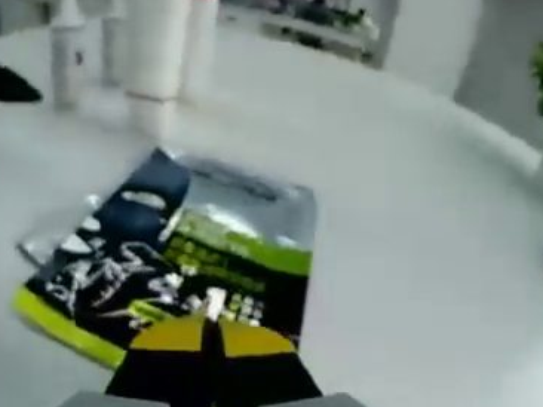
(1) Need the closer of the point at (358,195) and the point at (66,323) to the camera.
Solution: That would be the point at (66,323).
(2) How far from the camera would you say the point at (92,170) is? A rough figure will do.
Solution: Its depth is about 19 centimeters.
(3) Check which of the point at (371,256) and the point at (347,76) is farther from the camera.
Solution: the point at (347,76)
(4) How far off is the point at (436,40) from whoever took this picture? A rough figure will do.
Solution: Maybe 210 centimeters.
